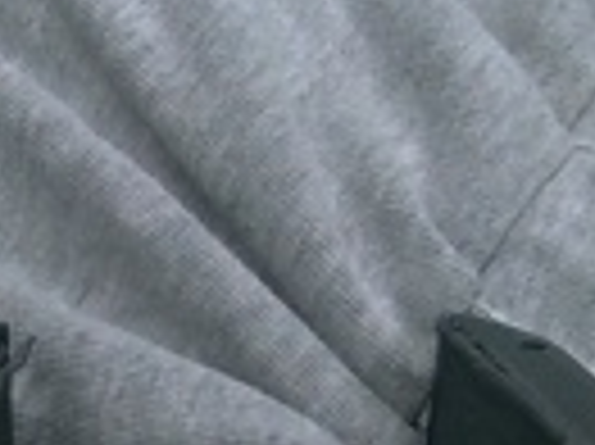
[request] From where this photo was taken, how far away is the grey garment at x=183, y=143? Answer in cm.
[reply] Depth: 11.3 cm.
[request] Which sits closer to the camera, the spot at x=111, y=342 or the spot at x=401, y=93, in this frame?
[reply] The spot at x=111, y=342.
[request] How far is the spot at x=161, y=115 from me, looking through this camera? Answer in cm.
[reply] It's 11.5 cm away.
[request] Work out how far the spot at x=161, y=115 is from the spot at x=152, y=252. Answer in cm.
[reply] Roughly 1.9 cm.
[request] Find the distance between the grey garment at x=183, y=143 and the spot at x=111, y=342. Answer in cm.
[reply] ~2.7 cm
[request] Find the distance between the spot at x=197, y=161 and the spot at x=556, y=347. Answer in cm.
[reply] Around 4.3 cm.
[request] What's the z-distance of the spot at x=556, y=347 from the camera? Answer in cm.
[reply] About 9.5 cm from the camera.
